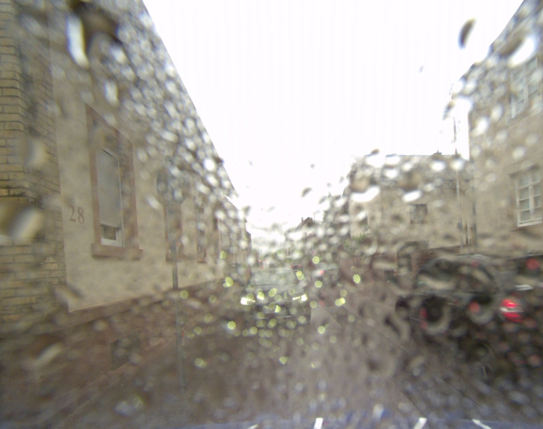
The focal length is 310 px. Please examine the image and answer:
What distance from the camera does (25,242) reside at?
3414 millimetres

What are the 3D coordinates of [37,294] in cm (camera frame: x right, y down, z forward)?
(-233, 84, 346)

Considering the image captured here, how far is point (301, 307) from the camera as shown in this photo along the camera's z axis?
6904 mm

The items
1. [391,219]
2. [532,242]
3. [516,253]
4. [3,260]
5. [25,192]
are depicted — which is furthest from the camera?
[391,219]

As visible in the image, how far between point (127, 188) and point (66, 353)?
2.93m

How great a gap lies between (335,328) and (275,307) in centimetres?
166

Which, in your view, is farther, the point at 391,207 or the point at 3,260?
the point at 391,207

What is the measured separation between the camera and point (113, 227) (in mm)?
5566

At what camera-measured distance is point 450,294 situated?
4.16m

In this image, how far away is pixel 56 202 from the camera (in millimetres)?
4082

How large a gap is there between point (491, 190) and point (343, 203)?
1946 cm

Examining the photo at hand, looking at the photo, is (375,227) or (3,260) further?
(375,227)

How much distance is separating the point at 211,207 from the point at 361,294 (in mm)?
7498

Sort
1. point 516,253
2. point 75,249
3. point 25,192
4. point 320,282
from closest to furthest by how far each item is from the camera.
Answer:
point 25,192 < point 75,249 < point 516,253 < point 320,282

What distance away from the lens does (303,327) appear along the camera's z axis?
291 inches

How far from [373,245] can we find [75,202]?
65.3 ft

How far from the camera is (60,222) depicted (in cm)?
407

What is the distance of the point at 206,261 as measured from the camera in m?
11.3

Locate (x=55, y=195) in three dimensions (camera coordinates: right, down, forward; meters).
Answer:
(-2.43, -0.17, 4.09)

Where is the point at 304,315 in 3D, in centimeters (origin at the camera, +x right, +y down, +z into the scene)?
(83, 241, 700)

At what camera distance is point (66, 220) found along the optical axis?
417cm

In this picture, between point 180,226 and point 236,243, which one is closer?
point 180,226

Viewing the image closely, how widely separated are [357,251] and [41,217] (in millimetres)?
20930
